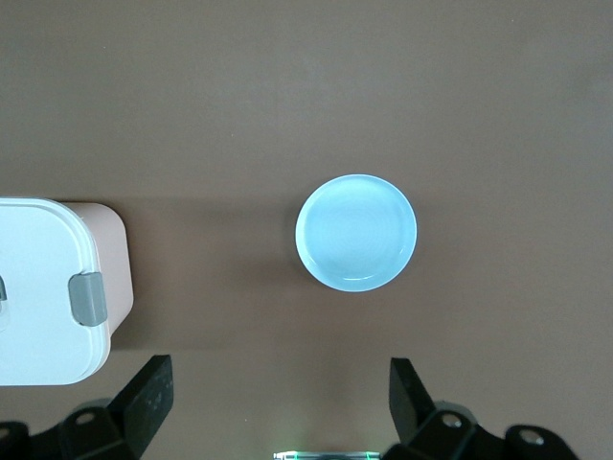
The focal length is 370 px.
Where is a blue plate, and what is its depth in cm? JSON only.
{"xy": [356, 225], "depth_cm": 57.5}
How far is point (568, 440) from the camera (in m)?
0.668
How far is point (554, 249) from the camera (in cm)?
59.5
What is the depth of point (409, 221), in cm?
56.9
